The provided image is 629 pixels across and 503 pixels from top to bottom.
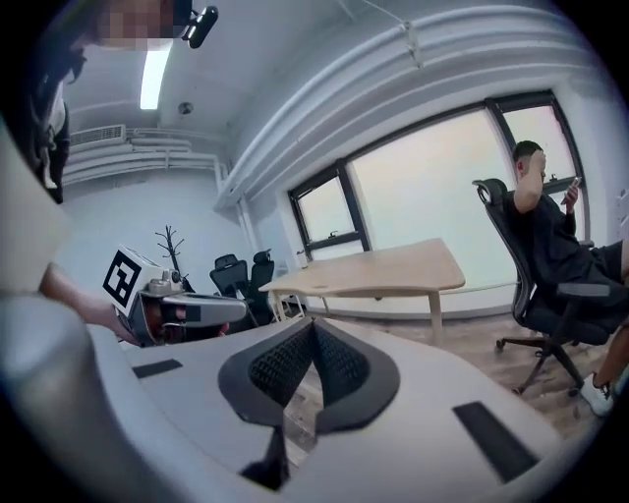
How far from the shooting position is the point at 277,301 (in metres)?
1.23

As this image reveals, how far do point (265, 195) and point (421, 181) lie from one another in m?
1.93

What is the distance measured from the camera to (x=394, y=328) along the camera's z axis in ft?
3.88

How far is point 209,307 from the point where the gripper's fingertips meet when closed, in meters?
0.11

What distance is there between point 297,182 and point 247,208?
1.01 m

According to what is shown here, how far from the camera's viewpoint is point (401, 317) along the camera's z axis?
126.4 centimetres

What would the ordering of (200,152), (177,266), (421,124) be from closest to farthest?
1. (421,124)
2. (177,266)
3. (200,152)

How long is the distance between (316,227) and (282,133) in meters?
1.21

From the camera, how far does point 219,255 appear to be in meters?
2.12

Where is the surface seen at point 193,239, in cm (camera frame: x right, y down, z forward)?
(-181.1, -11.6, 184.5)

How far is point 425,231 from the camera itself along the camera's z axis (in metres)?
1.25

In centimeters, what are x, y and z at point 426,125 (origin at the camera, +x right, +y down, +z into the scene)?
(99.4, -109.8, 92.6)

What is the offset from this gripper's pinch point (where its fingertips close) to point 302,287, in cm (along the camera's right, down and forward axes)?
(-7.7, 20.3, 81.7)

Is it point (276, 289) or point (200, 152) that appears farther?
point (200, 152)

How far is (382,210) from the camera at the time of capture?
1455 millimetres

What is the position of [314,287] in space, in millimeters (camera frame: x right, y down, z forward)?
(-3, 238, 860)

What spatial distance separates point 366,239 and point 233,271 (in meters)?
1.71

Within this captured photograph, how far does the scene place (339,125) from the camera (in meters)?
1.12

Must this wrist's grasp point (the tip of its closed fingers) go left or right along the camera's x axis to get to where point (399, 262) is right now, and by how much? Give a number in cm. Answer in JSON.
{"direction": "right", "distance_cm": 49.1}

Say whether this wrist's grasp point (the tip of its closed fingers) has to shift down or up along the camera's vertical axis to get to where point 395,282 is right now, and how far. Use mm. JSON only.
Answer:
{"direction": "down", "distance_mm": 97}

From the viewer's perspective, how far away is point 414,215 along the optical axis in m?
1.28

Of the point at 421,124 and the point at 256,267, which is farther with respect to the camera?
the point at 256,267

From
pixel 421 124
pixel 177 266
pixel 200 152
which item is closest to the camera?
pixel 421 124

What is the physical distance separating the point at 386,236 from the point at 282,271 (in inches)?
55.50

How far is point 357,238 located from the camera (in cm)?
165.0

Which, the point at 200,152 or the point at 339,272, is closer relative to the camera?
the point at 339,272

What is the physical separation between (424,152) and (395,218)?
69.6cm
